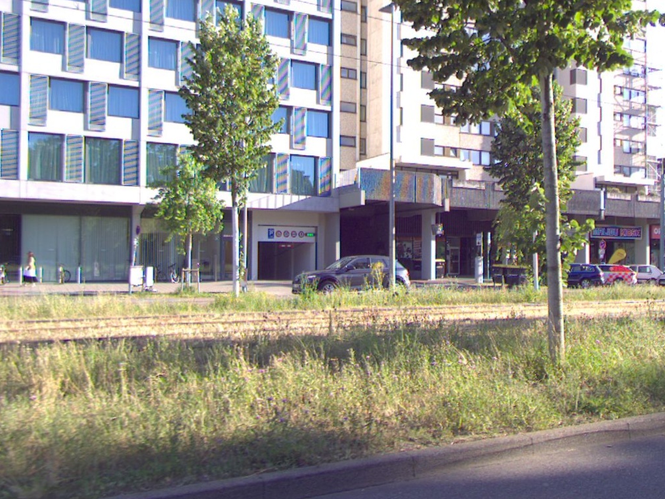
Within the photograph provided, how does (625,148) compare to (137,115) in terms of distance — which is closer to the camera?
(137,115)

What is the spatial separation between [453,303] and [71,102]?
25980mm

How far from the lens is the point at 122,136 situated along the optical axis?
3539cm

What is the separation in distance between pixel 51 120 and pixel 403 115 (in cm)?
2881

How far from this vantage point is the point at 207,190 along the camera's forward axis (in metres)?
30.9

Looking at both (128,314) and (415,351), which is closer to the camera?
(415,351)

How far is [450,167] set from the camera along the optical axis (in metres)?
53.2

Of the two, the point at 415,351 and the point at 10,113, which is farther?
the point at 10,113

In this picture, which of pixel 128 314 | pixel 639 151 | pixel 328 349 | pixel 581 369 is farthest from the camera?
pixel 639 151

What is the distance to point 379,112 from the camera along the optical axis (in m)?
52.9

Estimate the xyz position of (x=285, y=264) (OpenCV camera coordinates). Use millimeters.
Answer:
(-3355, 1080, 47576)

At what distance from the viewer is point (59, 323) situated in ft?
38.1

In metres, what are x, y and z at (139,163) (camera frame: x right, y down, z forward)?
(-10.41, -4.48, 35.70)

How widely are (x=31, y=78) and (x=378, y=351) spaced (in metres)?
31.7

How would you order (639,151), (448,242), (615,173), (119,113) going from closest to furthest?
(119,113), (448,242), (615,173), (639,151)

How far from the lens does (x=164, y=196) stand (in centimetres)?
2923

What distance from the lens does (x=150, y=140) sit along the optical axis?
36224mm

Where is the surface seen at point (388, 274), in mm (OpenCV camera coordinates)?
(1661, 696, 18804)

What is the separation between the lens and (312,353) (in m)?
7.65

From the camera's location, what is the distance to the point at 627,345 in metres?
7.93

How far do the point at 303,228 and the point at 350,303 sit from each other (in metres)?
26.6

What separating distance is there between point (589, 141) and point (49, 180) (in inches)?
1978

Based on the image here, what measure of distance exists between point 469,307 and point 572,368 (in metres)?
8.94
